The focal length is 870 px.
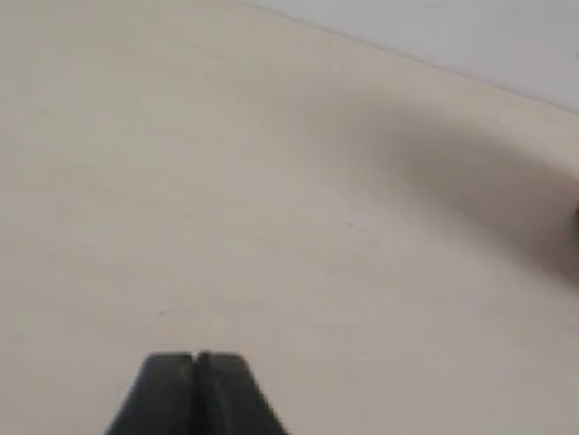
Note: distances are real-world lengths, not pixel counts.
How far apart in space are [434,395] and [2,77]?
0.28 m

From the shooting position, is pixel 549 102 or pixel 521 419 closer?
pixel 521 419

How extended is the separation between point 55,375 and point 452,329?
200 millimetres

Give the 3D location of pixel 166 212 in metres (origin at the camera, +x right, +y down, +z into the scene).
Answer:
(-0.061, -0.003, 0.432)

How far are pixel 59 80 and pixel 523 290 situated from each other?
0.28 meters

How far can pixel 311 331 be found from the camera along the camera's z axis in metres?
0.40

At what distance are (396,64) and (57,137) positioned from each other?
0.30 meters

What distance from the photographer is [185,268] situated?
405 millimetres

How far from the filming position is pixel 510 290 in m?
0.48

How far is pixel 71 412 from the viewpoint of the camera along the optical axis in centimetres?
32.2

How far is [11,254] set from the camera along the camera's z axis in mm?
372

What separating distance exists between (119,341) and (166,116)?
7.17 inches

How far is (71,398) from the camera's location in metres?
0.33

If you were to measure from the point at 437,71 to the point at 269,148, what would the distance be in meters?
0.22

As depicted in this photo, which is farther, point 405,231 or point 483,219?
point 483,219

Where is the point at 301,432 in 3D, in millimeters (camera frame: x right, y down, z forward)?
(4, 85, 355)

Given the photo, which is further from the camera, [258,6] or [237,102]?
[258,6]

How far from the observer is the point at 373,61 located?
0.66 m

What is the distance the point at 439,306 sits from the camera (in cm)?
45.1

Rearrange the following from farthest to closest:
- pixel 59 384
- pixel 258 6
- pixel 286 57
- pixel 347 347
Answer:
pixel 258 6 → pixel 286 57 → pixel 347 347 → pixel 59 384

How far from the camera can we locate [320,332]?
0.40m

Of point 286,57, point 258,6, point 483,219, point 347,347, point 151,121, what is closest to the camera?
point 347,347

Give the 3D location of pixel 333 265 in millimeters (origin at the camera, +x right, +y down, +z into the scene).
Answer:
(22, 24, 447)
